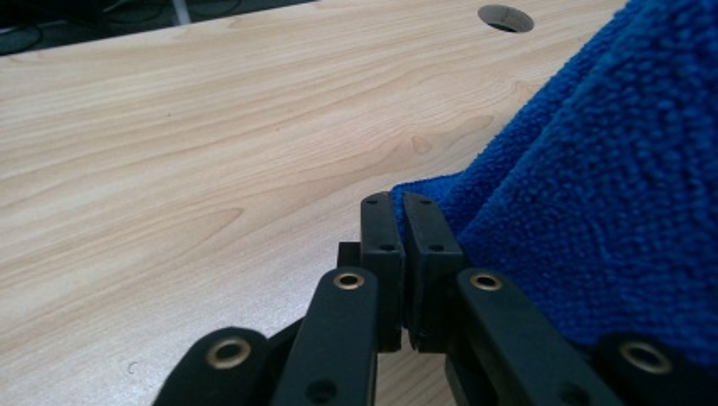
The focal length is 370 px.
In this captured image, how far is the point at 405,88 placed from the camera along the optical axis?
244mm

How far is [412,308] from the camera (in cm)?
8.5

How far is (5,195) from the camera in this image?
16.7 cm

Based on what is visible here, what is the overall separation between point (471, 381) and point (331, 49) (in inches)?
9.69

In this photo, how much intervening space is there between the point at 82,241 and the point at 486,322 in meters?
0.170

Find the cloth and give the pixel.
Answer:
(612, 188)

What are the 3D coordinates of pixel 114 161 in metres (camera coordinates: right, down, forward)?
(-0.124, -0.021, 0.184)

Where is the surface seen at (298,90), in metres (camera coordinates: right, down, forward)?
(-0.038, -0.071, 0.232)

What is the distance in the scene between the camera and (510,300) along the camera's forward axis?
2.60 inches

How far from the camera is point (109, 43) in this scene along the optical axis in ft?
0.797

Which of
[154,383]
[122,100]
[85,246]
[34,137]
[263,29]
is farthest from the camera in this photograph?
[263,29]

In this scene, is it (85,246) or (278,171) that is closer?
(85,246)

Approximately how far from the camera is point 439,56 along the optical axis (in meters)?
0.272

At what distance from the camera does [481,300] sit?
66mm

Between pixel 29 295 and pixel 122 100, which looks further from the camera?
pixel 122 100

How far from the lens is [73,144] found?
0.188 meters

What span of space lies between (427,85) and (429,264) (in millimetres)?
196

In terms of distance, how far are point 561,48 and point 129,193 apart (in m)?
0.324
